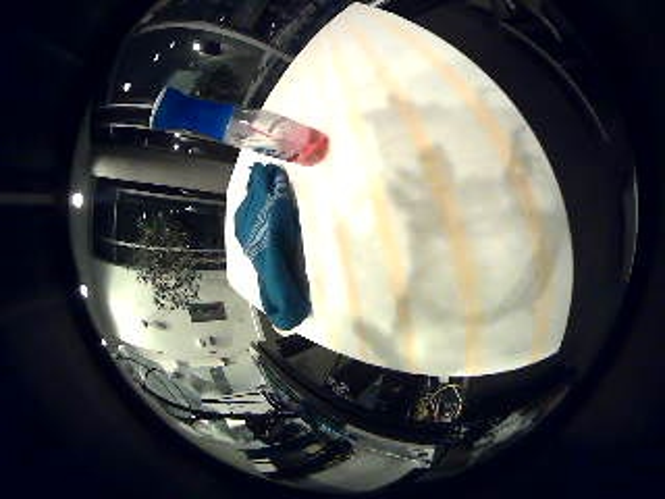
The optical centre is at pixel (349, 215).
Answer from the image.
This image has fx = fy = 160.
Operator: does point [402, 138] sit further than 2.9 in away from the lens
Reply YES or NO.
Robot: YES
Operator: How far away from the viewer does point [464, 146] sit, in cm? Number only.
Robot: 12.1
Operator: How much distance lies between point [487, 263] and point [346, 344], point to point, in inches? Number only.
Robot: 8.1
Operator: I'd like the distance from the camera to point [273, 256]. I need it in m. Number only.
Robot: 0.212
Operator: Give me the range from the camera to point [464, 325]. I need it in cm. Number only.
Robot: 9.8
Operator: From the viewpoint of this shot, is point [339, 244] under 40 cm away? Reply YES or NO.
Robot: YES
